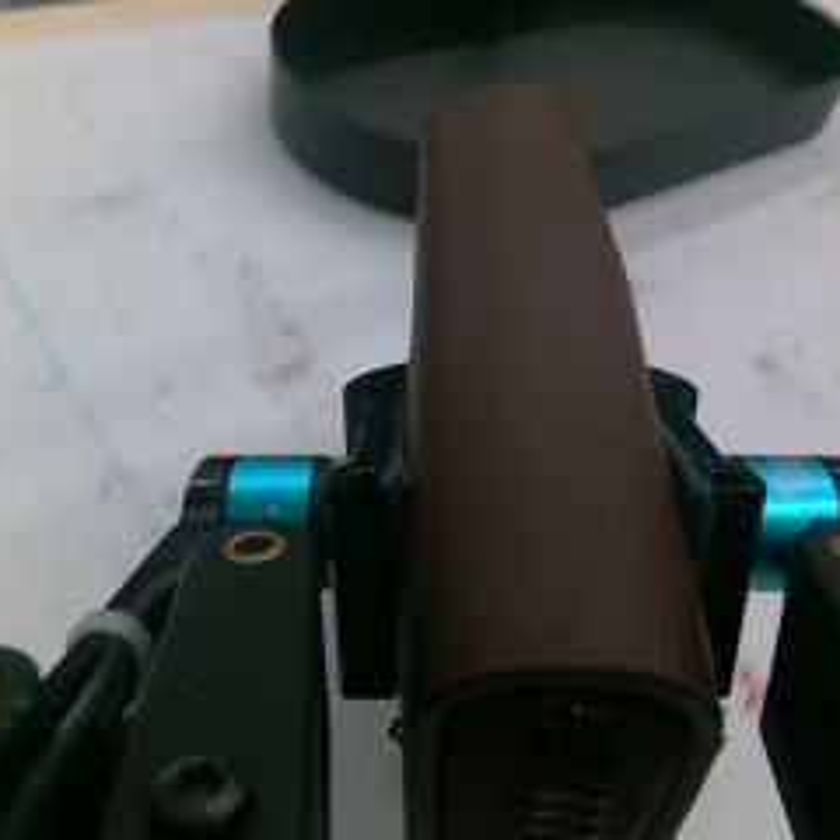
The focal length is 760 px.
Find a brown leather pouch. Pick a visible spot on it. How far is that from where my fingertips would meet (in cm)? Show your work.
Where the fingertips would meet: at (509, 470), depth: about 11.4 cm
Brown leather pouch: at (561, 691), depth: about 6.9 cm
Ahead = object depth - fingertip depth = 6.9 - 11.4 = -4.5 cm
Right of the fingertips: about 0.1 cm
Down from the fingertips: about 1.7 cm
Total distance = sqrt(ahead^2 + right^2 + down^2) = sqrt((-4.5)^2 + 0.1^2 + 1.7^2) = 4.8 cm
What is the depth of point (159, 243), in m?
0.241
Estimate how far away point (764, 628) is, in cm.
18.0
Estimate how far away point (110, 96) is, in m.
0.296
